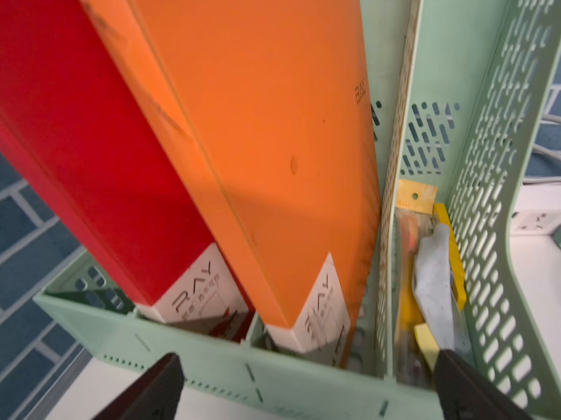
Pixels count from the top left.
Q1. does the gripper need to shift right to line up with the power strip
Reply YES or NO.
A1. YES

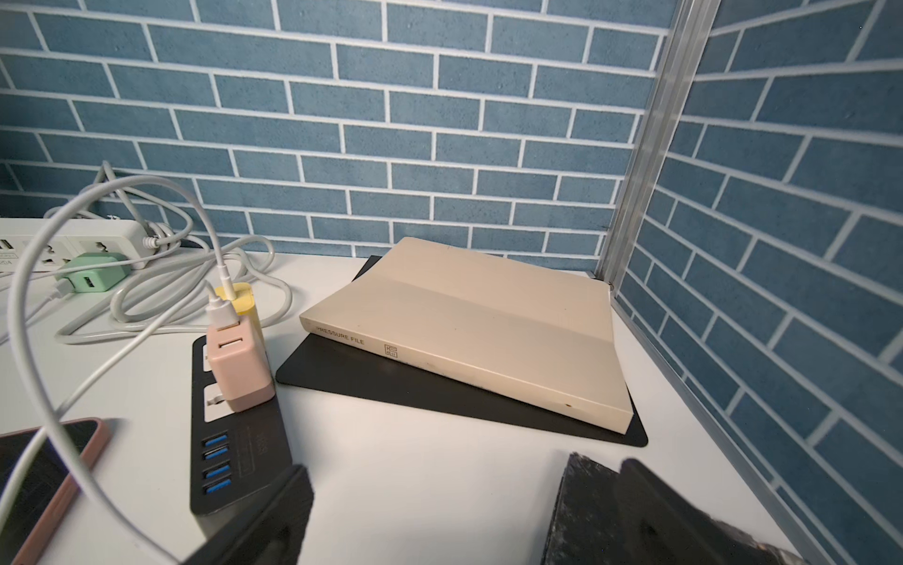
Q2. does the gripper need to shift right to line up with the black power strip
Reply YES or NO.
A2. NO

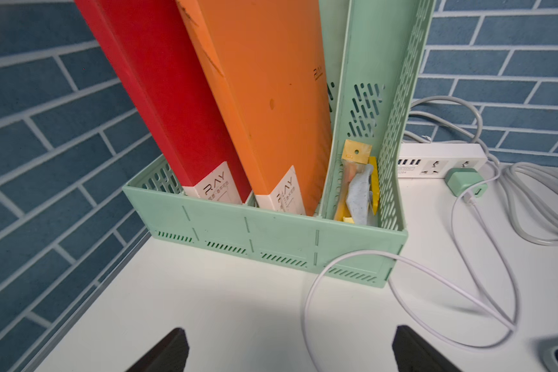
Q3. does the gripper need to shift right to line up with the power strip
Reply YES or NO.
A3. YES

